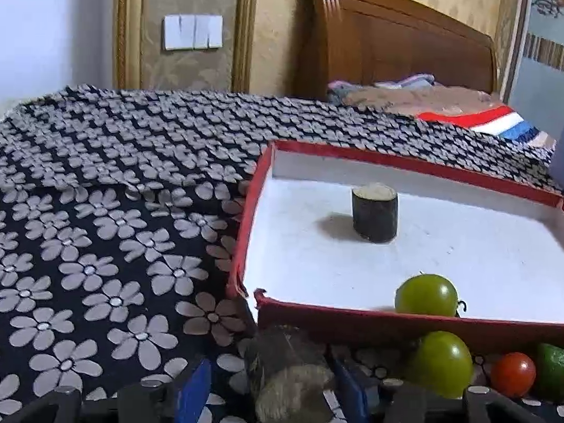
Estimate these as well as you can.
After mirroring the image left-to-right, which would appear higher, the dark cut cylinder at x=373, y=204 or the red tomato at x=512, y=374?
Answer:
the dark cut cylinder
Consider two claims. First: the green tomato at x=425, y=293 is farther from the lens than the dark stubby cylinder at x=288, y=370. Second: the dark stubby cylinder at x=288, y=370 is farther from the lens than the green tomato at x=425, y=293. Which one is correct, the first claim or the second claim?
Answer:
the first claim
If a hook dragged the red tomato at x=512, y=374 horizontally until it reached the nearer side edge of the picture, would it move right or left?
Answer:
right
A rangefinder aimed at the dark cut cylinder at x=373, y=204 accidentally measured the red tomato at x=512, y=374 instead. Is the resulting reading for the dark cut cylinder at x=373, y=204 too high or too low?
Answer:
too low
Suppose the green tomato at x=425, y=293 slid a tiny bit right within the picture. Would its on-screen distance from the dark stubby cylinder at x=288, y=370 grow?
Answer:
yes
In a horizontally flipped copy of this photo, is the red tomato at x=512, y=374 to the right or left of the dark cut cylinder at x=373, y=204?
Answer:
left
